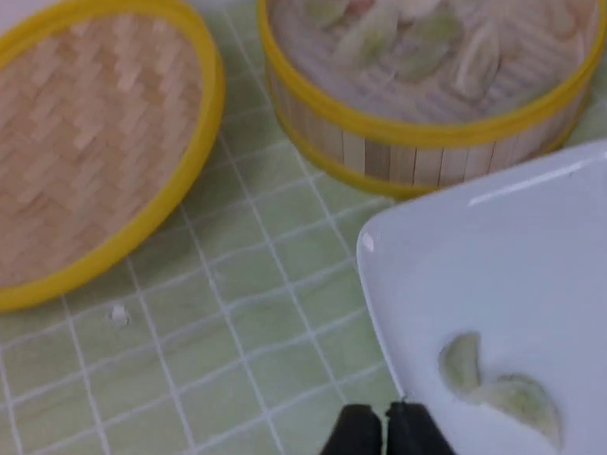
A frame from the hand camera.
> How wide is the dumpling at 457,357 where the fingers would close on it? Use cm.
2.5 centimetres.
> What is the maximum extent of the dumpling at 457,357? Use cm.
4.2 centimetres.
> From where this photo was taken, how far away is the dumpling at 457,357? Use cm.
45.7 centimetres.
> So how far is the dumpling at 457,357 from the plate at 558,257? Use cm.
10.6 centimetres.
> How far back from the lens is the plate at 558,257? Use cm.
49.4 centimetres.
